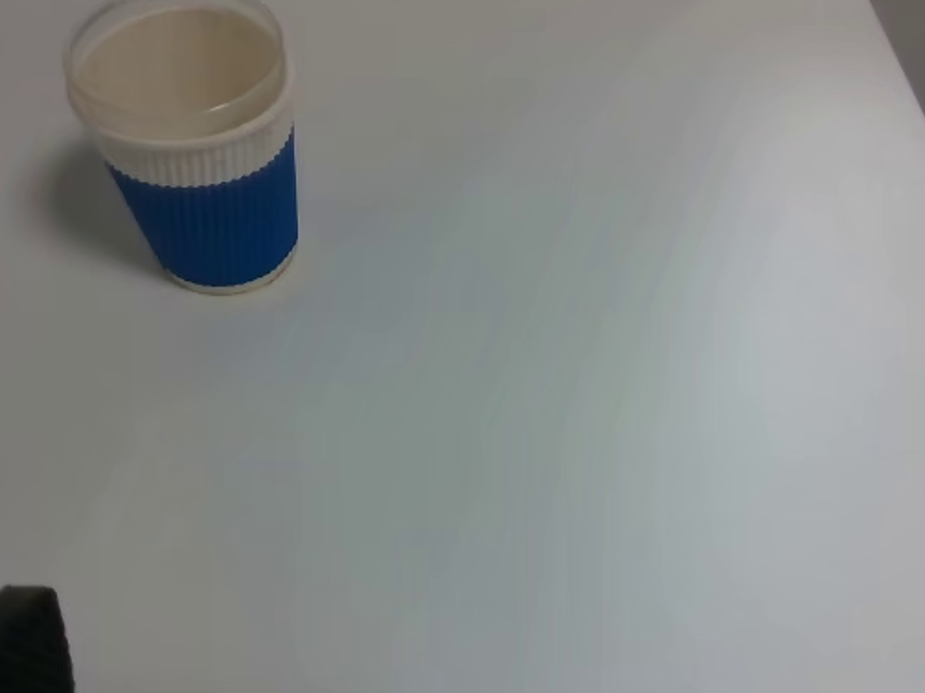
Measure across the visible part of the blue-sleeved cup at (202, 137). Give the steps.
Physical span: about 6.9 cm
Edges: (101, 154), (293, 122)
Span in pixels = sqrt((293 - 101)^2 + (154 - 122)^2) = 195 px
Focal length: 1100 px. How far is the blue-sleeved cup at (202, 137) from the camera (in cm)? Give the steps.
Distance = focal length * physical span / span in pixels = 1100 * 6.9 / 195 = 38.9 cm
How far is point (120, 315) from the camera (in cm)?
45.7
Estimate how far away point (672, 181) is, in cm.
51.9
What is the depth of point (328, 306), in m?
0.465
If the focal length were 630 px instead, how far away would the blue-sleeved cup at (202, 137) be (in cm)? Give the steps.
Distance = focal length * physical span / span in pixels = 630 * 6.9 / 195 = 22.3 cm
